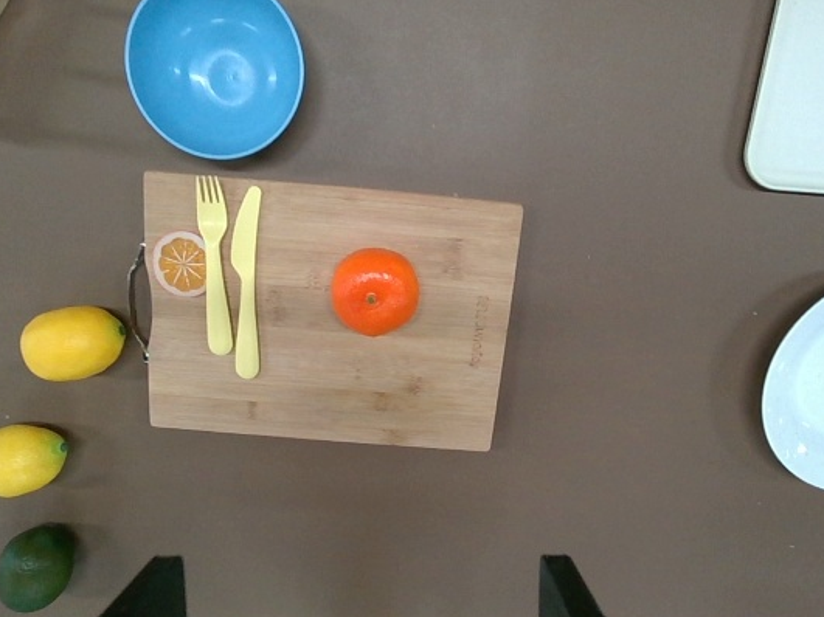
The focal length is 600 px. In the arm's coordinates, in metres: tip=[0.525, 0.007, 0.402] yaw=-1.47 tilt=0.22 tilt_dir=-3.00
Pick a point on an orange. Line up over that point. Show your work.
Orange: at (374, 292)
Where the gripper would land: (384, 293)
Gap right in the picture: about -0.008 m
Gap up in the picture: about 0.002 m
Picture right, in the arm's axes = (cos(yaw), sin(yaw)) = (cos(-1.47), sin(-1.47)) = (0.101, -0.995)
Picture up, in the arm's axes = (-sin(yaw), cos(yaw)) = (0.995, 0.101)
Move = gap right * picture right + gap up * picture up = -0.008 * (0.101, -0.995) + 0.002 * (0.995, 0.101) = (0.001, 0.008) m
Goal = tip + move = (0.525, 0.007) + (0.001, 0.008) = (0.526, 0.015) m
Length of the move = sqrt(0.001^2 + 0.008^2) = 0.008 m
Already lined up (within 0.02 m)? 0.008 < 0.02, so yes
